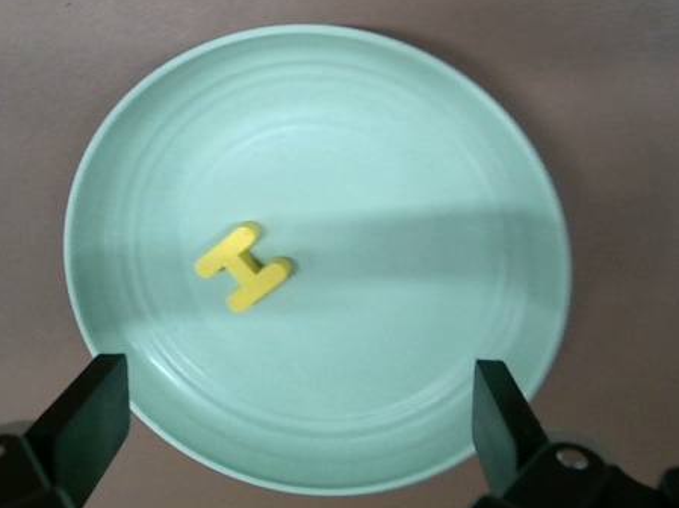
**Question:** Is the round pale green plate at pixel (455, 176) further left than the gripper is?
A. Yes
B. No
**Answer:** B. No

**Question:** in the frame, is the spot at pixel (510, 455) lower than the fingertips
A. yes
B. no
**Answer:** A. yes

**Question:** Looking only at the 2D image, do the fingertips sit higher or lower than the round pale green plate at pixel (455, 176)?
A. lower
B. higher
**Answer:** A. lower

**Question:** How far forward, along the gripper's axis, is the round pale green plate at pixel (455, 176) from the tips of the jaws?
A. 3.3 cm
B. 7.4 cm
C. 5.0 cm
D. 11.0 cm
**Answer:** B. 7.4 cm

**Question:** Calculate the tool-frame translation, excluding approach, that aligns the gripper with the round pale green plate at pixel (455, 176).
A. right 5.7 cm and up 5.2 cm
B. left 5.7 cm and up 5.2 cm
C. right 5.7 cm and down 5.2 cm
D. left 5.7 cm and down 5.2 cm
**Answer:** A. right 5.7 cm and up 5.2 cm

